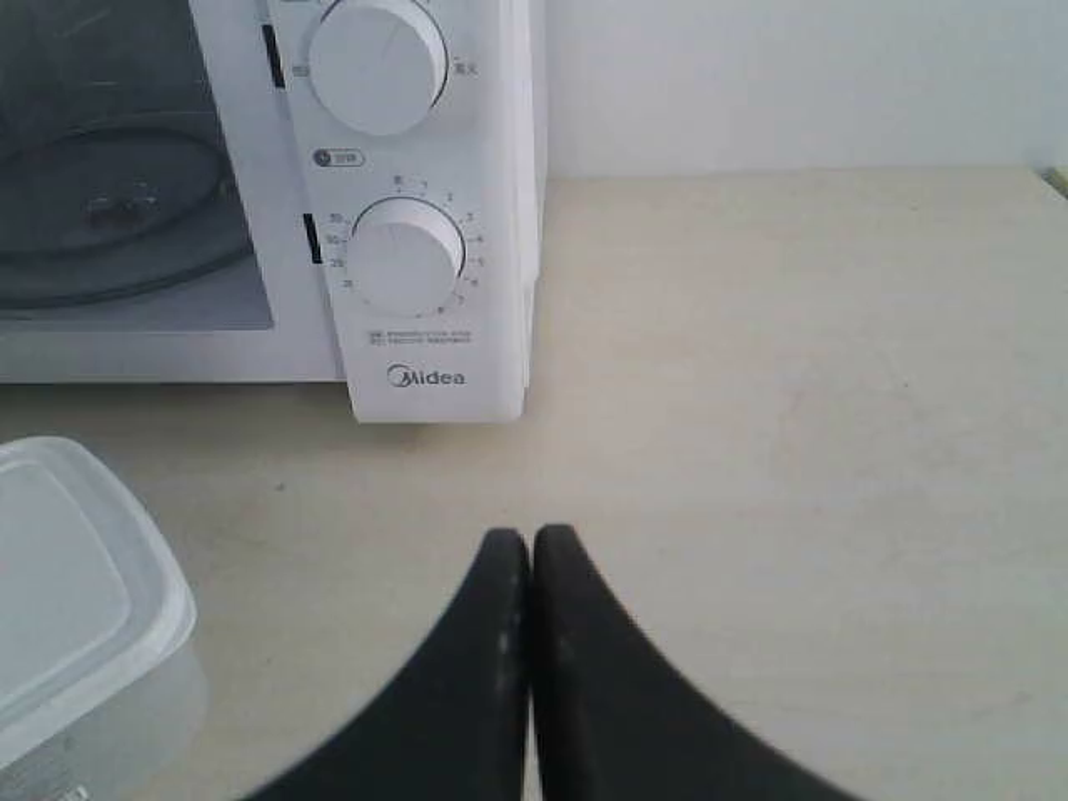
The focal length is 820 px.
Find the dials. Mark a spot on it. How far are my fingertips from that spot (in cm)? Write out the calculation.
Where the fingertips would meet: at (526, 583), depth: about 12.0 cm
Dials: at (404, 254), depth: about 32.7 cm
Ahead = object depth - fingertip depth = 32.7 - 12.0 = 20.7 cm
Right of the fingertips: about -4.9 cm
Down from the fingertips: about -7.6 cm
Total distance = sqrt(ahead^2 + right^2 + down^2) = sqrt(20.7^2 + (-4.9)^2 + (-7.6)^2) = 22.6 cm
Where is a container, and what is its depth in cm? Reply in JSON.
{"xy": [77, 599], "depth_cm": 26.4}
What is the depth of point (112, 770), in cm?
28.1
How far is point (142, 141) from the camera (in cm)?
66.1
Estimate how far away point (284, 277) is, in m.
0.387
